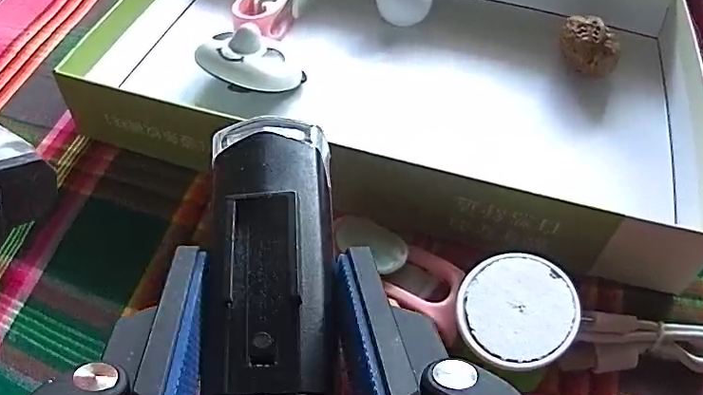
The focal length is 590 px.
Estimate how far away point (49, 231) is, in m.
0.208
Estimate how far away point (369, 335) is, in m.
0.089
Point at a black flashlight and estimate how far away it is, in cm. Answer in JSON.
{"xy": [264, 252], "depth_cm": 11.1}
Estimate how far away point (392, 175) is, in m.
0.171
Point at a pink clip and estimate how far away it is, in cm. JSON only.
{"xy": [276, 0], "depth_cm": 26.1}
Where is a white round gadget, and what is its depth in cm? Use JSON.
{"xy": [247, 59], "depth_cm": 22.7}
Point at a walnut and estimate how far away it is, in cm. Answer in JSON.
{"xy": [587, 42], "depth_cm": 21.6}
